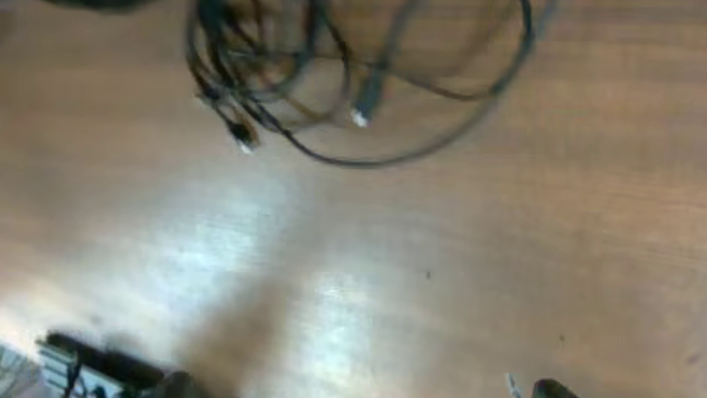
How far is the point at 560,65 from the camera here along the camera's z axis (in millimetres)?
289

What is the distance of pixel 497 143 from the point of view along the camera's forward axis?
1.050ft

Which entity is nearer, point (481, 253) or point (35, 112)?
point (481, 253)

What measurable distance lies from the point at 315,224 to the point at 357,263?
4.1 cm

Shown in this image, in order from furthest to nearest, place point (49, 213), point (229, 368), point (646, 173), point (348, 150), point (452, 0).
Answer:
point (49, 213) → point (229, 368) → point (348, 150) → point (452, 0) → point (646, 173)

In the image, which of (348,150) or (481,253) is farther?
(348,150)

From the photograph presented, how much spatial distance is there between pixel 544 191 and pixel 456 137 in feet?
0.190

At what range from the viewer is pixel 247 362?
0.509m

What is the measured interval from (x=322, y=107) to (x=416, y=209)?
0.091 meters

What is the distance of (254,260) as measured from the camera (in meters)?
0.463

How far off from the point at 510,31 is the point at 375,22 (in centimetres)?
8.2

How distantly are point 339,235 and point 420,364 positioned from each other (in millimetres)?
104

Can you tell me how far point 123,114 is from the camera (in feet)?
1.657

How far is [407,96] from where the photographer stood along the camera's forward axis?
34.3 cm

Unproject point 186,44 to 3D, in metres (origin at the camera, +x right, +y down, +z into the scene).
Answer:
(-0.124, -0.115, 0.435)

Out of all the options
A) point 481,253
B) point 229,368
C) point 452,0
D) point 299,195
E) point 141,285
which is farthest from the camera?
point 141,285

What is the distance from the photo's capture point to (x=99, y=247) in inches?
23.28

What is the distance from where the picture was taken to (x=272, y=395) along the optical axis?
50.3cm

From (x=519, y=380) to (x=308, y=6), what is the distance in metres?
0.266

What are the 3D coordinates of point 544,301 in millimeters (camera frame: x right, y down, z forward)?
(110, 59, 333)

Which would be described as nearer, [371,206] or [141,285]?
[371,206]

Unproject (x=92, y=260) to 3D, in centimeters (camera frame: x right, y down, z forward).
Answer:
(-26.7, 6.3, 60.5)

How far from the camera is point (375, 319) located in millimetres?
410
